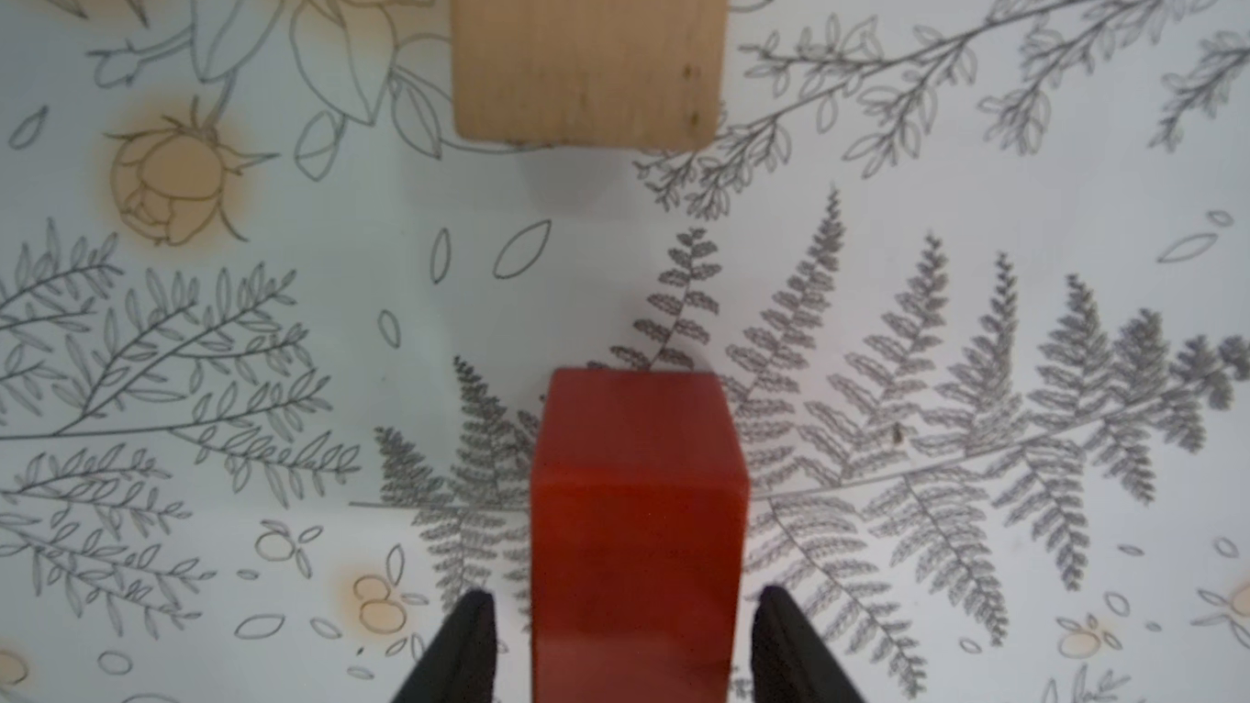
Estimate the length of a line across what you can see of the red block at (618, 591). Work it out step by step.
Real size ≈ 2.8 cm
Edges: (531, 590), (738, 593)
Size in pixels = sqrt((738 - 531)^2 + (593 - 590)^2) = 207 px
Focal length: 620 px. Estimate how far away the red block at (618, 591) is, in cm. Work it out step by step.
Depth = focal length * real size / size in pixels = 620 * 2.8 / 207 = 8.4 cm
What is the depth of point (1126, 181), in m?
0.099
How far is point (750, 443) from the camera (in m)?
0.112
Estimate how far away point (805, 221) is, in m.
0.100
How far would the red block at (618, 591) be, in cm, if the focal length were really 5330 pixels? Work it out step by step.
Depth = focal length * real size / size in pixels = 5330 * 2.8 / 207 = 72.1 cm
